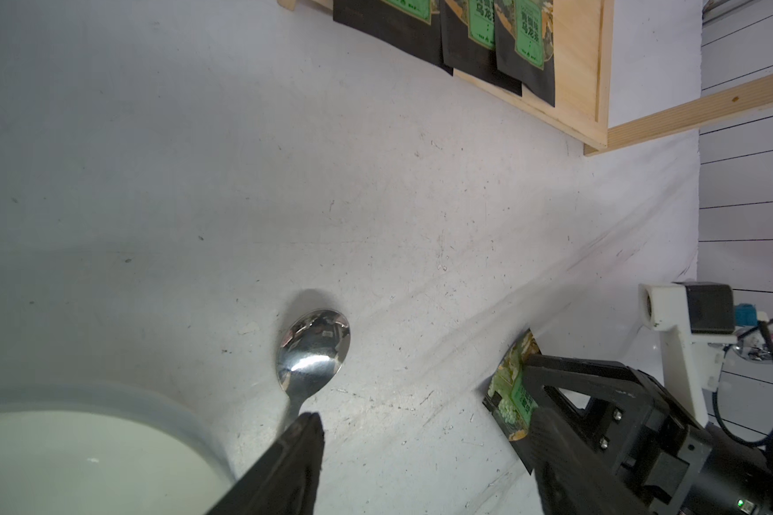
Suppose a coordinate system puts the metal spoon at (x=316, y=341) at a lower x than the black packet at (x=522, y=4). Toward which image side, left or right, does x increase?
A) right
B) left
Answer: A
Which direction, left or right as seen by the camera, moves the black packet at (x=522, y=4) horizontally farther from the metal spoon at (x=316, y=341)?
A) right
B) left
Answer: A
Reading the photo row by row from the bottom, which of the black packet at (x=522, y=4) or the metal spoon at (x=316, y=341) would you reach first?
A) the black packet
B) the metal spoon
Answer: B
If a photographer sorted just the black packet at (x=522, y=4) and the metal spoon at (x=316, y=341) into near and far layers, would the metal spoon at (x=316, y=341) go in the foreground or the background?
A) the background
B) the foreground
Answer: B
